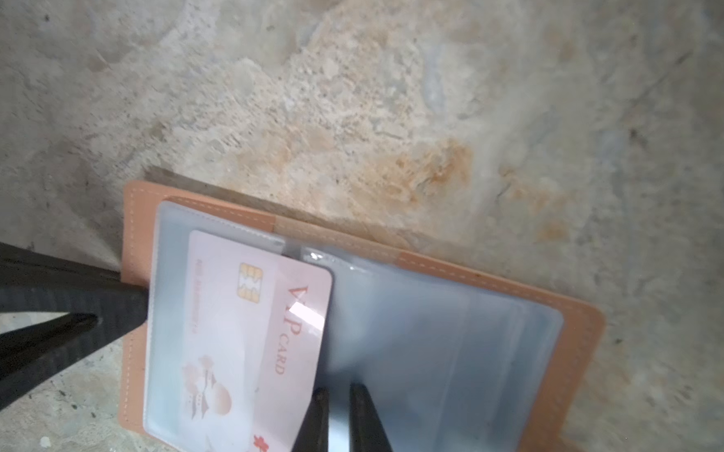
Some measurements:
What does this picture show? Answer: A pale pink VIP card lies on a tan holder with a clear plastic cover, with black gripper parts at the edges of the view.
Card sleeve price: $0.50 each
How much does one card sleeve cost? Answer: $0.50
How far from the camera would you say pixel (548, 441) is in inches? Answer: 3.5 in
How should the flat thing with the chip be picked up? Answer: Gently, by its edges
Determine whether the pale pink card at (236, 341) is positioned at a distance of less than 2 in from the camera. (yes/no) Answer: No
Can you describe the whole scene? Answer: A tan, stitched holder with a clear plastic cover rests on a mottled grey and brown surface. A pale pink card with a gold chip is at its left side. Black gripper parts reach in from the left and bottom edges.
